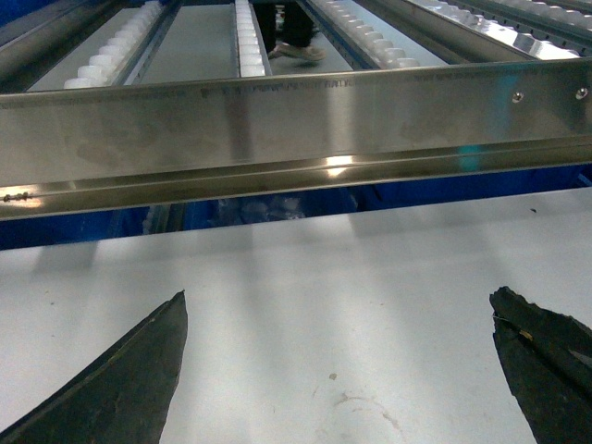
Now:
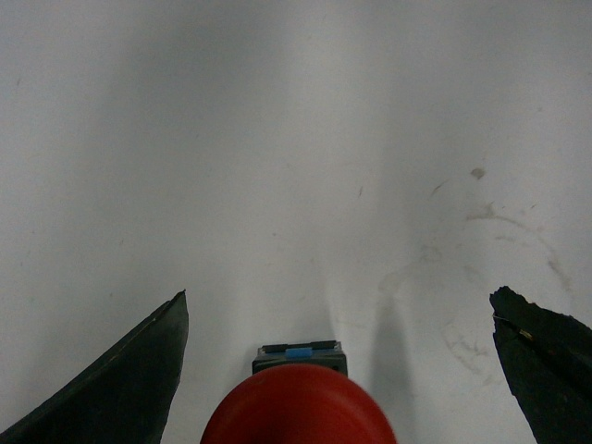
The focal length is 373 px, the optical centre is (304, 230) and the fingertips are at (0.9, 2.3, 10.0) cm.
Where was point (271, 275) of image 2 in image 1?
out of view
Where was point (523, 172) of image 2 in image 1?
[355, 368]
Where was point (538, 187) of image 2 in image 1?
[365, 373]
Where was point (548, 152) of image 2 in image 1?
[364, 352]
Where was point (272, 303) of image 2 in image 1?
out of view
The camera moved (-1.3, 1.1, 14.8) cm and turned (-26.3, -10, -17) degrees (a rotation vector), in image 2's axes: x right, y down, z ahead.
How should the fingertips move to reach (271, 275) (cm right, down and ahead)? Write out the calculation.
Match in image 1: out of view, so can't triangulate
Estimated depth ~ 14.6 cm
Right of the camera = (x - centre x) * depth / focal length = (271 - 304) * 14.6 / 373 = -1.3 cm
Down from the camera = (y - centre y) * depth / focal length = (275 - 230) * 14.6 / 373 = 1.8 cm
Offset = (right, down, depth) - fingertips = (-1.3, 1.8, 14.6) - (0.9, 2.3, 10.0) = (-2.2, -0.5, 4.6) cm
Between the fingers? no
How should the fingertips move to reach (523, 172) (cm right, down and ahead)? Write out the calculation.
Match in image 1: (355, 368)
Lens distortion: small
Without the rotation = (355, 368) rotated by (26.3, 10, 17) degrees = (401, 212)
Parallax in x = 401 - 523 = -122 px
Pixels from centre = 401 - 304 = 97 px
Depth = (focal length * move right - pixels from centre * move ahead) / parallax = (373 * (-1.3) - 97 * 14.8) / (-122) = (-484.9 - 1435.6) / (-122) = -1920.5 / (-122) = 15.7 cm
Right of the camera = (x - centre x) * depth / focal length = (523 - 304) * 15.7 / 373 = 9.2 cm
Down from the camera = (y - centre y) * depth / focal length = (172 - 230) * 15.7 / 373 = -2.4 cm
Offset = (right, down, depth) - fingertips = (9.2, -2.4, 15.7) - (0.9, 2.3, 10.0) = (8.3, -4.7, 5.7) cm
Between the fingers? no
